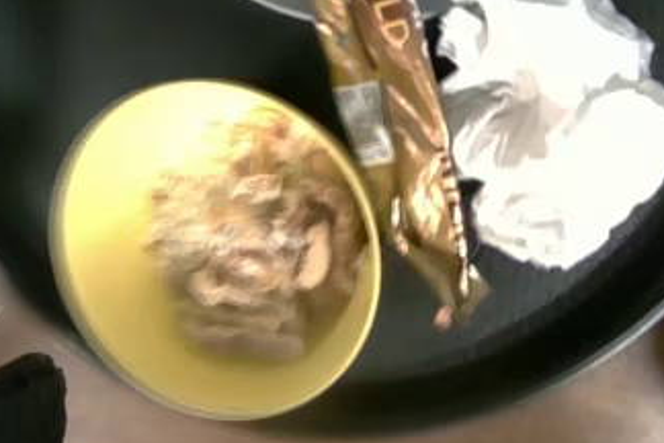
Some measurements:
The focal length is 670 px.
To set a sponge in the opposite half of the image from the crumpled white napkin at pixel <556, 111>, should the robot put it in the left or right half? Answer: Left
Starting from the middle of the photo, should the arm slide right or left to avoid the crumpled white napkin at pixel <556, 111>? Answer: Left
